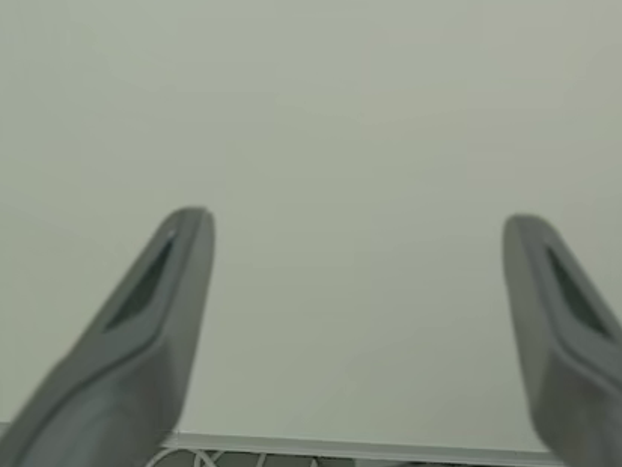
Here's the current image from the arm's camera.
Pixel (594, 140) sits 631 mm from the camera.
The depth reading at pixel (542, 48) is 606 mm.
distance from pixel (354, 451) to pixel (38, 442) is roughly 766 mm
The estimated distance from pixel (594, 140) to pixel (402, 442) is 375 mm.
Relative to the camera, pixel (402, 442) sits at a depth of 793 mm.
